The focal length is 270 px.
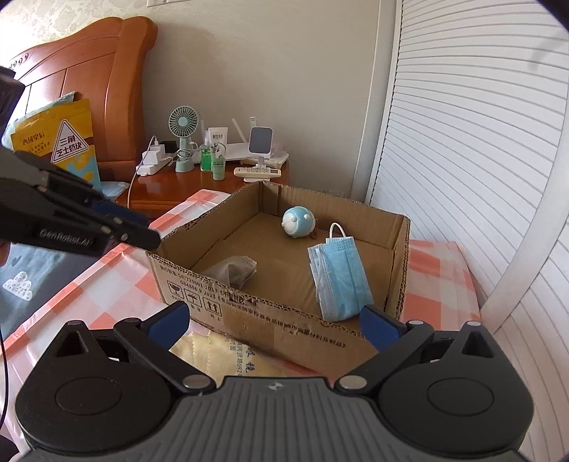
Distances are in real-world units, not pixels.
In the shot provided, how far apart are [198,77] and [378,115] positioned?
0.66 meters

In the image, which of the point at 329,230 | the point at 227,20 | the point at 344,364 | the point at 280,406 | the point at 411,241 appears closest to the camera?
the point at 280,406

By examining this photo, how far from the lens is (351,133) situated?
894mm

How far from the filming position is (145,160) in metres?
0.74

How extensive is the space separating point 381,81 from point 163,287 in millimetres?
926

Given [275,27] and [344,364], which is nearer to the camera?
[344,364]

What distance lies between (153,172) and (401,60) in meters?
0.88

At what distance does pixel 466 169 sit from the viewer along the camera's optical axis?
40.7cm

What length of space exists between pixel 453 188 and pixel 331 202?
29.2cm

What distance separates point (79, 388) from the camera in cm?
4.6

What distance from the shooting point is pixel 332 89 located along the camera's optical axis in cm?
80.5

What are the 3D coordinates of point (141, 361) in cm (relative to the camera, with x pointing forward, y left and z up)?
(6.9, 4.3, -3.7)

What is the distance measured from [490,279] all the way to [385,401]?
17.00 inches

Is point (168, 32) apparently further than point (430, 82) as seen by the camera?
Yes

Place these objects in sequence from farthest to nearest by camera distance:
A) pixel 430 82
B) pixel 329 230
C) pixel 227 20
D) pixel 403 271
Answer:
1. pixel 227 20
2. pixel 430 82
3. pixel 329 230
4. pixel 403 271

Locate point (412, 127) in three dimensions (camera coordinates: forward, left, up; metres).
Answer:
(0.626, -0.379, 0.327)

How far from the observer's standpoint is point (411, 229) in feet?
2.11

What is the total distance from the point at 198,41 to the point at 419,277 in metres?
0.96

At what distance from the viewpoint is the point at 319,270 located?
0.885 ft

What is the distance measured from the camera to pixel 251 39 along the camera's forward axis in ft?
2.31

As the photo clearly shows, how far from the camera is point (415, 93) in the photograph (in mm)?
585

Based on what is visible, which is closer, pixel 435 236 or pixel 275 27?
pixel 435 236

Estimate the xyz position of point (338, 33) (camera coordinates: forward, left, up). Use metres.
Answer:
(0.678, -0.208, 0.718)
